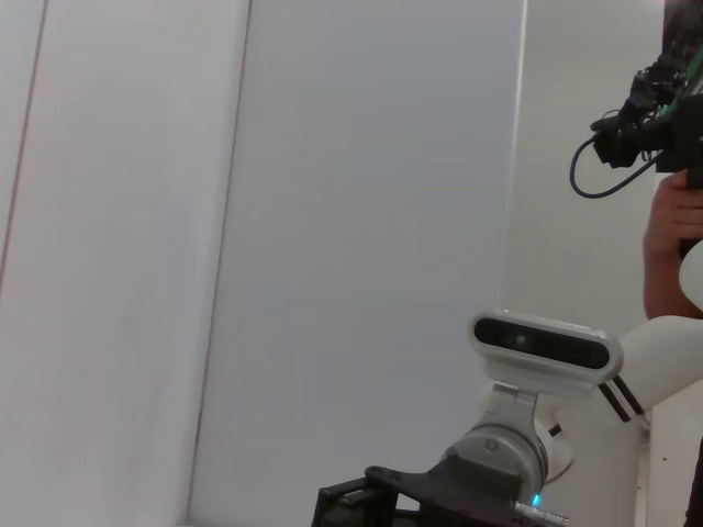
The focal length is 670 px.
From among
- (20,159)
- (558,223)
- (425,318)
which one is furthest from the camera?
(558,223)

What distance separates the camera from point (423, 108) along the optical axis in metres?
0.82

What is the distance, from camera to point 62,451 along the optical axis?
2.032ft

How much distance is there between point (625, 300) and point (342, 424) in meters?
0.66

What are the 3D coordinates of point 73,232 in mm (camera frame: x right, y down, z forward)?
(-240, -30, 598)

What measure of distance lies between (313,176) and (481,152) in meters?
0.21

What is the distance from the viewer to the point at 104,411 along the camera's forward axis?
2.210ft

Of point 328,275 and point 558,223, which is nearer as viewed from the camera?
point 328,275

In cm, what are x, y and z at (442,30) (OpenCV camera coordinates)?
(11.9, -28.9, 82.1)

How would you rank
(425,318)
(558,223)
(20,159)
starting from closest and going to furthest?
(20,159) < (425,318) < (558,223)

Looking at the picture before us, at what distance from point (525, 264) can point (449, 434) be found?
564 mm

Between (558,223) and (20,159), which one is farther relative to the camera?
(558,223)

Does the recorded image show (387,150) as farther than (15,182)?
Yes

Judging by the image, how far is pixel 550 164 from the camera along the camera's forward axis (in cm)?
125.6

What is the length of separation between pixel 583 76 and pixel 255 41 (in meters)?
0.66

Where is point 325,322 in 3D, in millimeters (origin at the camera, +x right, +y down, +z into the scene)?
(-23, 69, 821)

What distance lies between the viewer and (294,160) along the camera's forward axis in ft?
2.78

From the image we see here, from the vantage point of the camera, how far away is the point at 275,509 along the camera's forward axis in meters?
0.81

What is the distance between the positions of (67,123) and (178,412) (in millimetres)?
377

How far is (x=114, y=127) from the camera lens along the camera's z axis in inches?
24.92

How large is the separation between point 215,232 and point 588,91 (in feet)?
2.53

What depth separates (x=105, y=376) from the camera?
67.0 cm

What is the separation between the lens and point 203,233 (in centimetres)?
82.2
